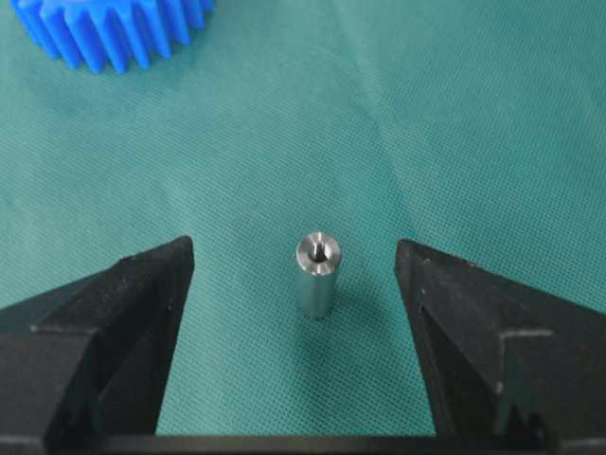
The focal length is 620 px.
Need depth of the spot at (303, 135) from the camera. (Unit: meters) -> 0.228 meters
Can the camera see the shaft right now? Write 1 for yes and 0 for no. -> 1
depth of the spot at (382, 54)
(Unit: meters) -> 0.243 meters
